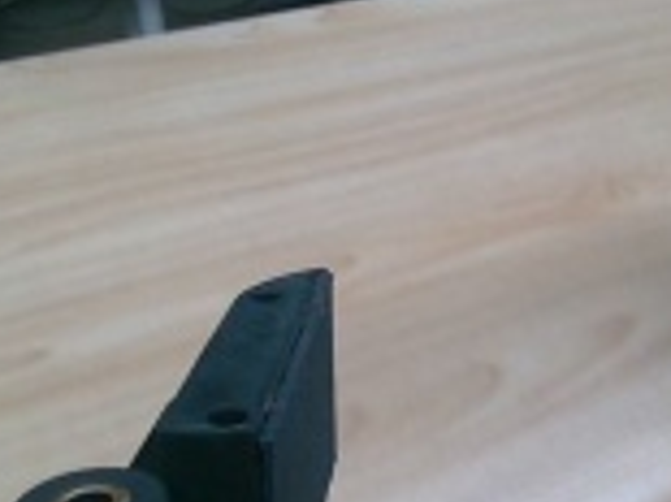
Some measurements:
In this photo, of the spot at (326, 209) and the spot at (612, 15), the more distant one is the spot at (612, 15).
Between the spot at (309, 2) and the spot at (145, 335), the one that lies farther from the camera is the spot at (309, 2).
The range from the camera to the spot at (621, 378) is twenty-seven centimetres.
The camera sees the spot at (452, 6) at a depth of forty-five centimetres.
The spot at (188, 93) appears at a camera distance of thirty-nine centimetres.
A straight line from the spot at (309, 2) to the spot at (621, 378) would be one hundred seventy-one centimetres long.
